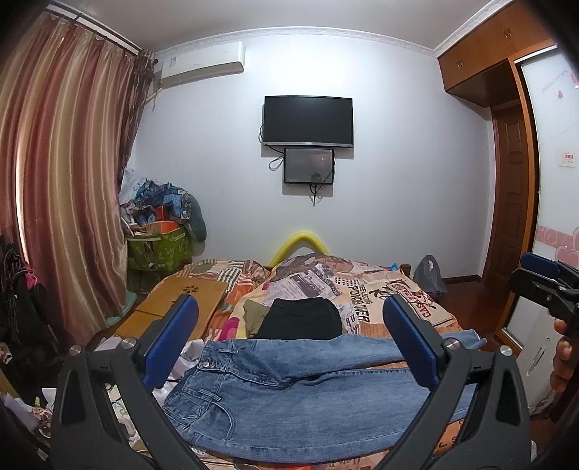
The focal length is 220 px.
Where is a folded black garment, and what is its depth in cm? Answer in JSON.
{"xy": [300, 317], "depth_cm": 64.9}
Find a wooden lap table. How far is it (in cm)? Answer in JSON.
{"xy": [205, 302], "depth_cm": 85.2}
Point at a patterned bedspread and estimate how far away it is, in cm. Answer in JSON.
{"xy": [379, 289], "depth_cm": 85.3}
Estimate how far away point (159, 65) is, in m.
1.529
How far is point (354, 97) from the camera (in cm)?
161.1
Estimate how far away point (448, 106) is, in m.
1.553
